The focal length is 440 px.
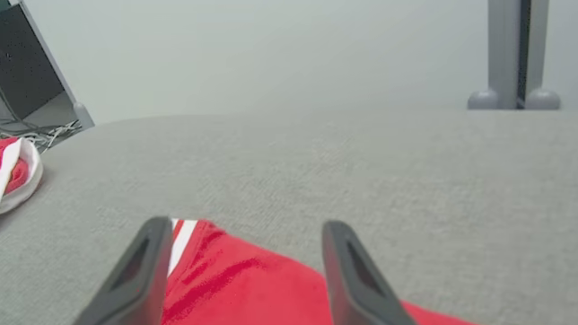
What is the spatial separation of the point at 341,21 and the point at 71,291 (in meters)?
0.551

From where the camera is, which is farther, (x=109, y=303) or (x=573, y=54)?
(x=573, y=54)

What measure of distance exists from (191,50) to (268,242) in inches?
26.83

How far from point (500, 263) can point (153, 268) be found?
16.7cm

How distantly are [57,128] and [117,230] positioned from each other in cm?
167.2

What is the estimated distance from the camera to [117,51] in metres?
0.961

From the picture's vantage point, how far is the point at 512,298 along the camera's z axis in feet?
0.598

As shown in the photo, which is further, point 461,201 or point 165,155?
point 165,155

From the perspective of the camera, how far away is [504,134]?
30.6cm

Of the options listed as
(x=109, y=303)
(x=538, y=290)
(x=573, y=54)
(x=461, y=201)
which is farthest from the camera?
(x=573, y=54)

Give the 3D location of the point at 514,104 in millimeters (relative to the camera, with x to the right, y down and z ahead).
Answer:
(305, -78, 632)

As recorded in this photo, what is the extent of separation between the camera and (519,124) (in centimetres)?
31.5

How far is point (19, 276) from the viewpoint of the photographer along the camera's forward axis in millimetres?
286

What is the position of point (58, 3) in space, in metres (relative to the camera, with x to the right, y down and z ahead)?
(-0.511, -0.355, 0.969)

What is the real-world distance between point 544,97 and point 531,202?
1.405ft

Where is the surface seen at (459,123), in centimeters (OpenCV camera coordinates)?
(12.2, -2.8, 33.4)

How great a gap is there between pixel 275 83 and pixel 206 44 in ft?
0.503

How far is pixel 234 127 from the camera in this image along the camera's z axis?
1.430 feet

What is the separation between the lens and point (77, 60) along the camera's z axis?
1.050 metres

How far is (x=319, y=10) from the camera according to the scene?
2.249ft

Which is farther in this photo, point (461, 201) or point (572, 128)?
point (572, 128)

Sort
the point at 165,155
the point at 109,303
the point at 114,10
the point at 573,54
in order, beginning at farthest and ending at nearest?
the point at 114,10
the point at 573,54
the point at 165,155
the point at 109,303

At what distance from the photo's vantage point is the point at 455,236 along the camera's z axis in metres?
0.222
